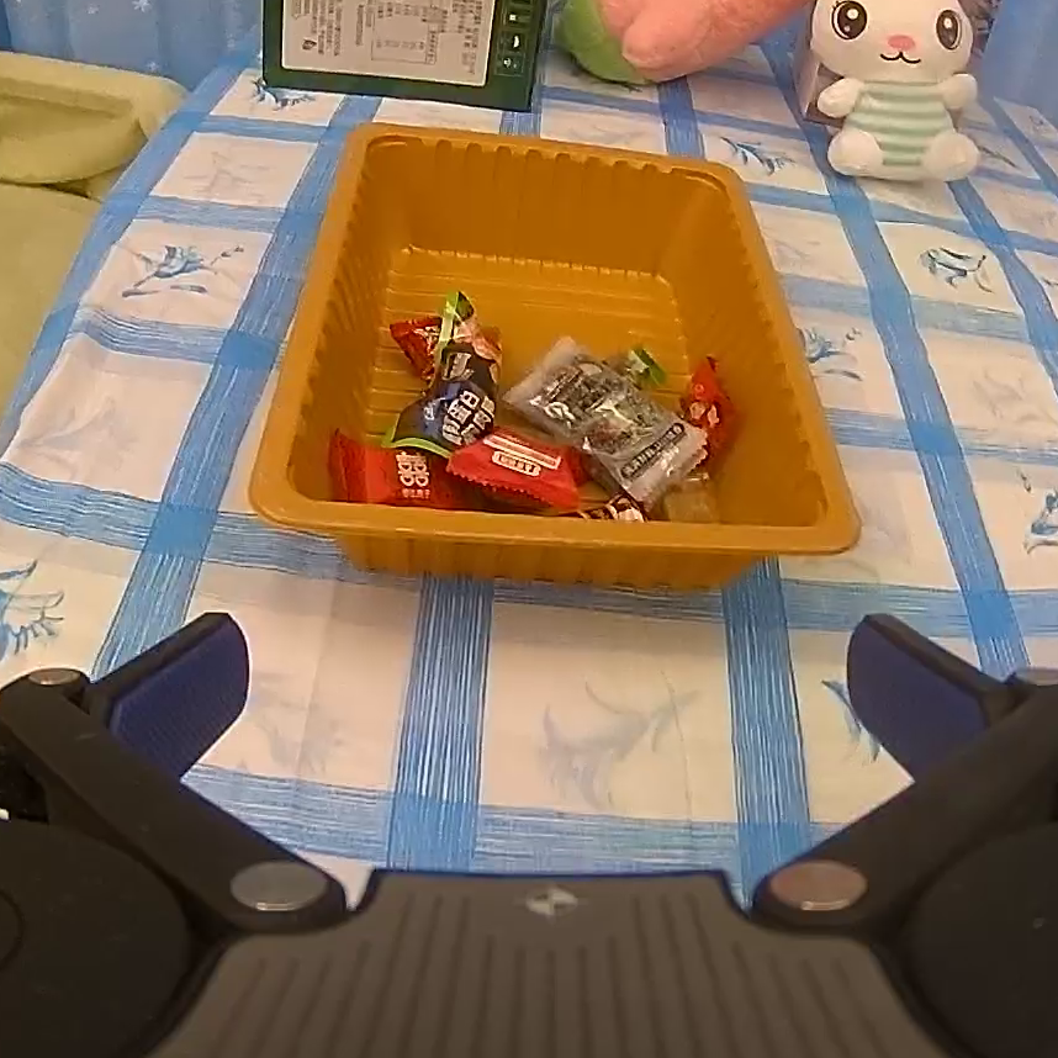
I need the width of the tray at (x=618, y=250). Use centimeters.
21.3
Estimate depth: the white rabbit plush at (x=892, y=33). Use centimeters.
58.9
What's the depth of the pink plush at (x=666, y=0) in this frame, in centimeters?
64.2
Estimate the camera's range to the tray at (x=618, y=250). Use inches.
20.3
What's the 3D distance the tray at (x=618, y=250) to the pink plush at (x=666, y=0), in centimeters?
25.5
